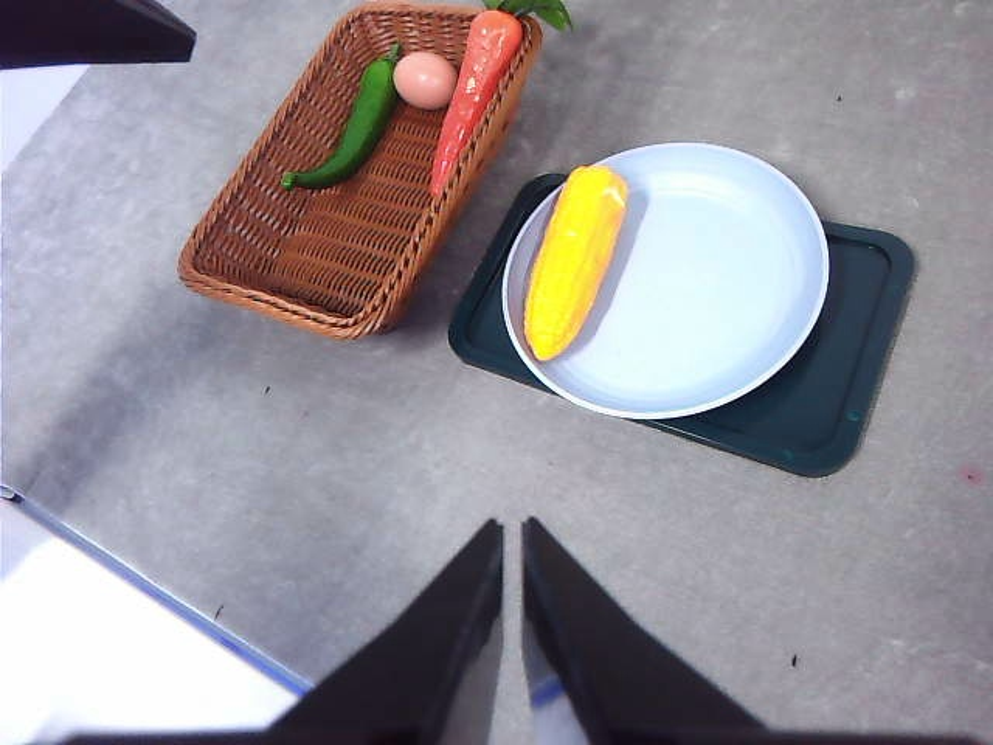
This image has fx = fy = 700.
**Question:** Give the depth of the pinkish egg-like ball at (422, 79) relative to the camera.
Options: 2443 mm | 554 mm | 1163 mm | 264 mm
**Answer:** 554 mm

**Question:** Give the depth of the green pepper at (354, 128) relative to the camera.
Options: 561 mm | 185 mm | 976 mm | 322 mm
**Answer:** 561 mm

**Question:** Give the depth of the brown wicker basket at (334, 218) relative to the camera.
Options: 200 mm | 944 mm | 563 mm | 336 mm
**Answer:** 563 mm

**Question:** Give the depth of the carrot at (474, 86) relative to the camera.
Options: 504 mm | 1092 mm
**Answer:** 504 mm

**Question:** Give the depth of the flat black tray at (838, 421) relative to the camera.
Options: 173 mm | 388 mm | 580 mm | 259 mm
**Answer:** 388 mm

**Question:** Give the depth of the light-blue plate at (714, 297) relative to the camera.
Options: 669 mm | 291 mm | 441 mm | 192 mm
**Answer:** 441 mm

